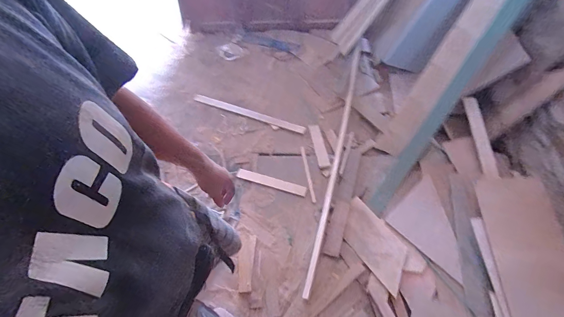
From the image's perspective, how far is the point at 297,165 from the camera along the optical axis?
1.549 m

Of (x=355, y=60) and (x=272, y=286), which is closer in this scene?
(x=272, y=286)

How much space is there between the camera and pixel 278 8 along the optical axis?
2.015m

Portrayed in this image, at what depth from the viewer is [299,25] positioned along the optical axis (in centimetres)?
206.3

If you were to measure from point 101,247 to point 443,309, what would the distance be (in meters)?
1.296

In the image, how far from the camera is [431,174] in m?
1.399

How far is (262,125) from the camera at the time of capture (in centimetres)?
168.5

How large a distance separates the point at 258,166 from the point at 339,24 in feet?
4.020

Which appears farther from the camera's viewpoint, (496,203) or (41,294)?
(496,203)

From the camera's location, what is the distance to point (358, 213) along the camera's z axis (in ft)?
4.579

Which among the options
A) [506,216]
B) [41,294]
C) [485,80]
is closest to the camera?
[41,294]

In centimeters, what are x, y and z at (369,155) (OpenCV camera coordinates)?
(47.3, -1.5, 156.3)

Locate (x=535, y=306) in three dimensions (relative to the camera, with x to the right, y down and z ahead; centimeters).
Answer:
(92.3, 54.0, 105.4)

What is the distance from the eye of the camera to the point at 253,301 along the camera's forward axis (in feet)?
4.038

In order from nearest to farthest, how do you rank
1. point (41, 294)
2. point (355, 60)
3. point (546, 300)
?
point (41, 294)
point (546, 300)
point (355, 60)

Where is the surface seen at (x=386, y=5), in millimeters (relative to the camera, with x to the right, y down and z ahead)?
(694, -1016, 1931)

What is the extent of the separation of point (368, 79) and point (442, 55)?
420mm

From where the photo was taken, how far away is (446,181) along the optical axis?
1358mm

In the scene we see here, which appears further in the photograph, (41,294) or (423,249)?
(423,249)

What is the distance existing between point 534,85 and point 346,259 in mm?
1150

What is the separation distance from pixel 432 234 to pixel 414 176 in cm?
28.6

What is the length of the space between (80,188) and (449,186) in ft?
4.797

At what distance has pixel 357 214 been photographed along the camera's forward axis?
1.396 metres
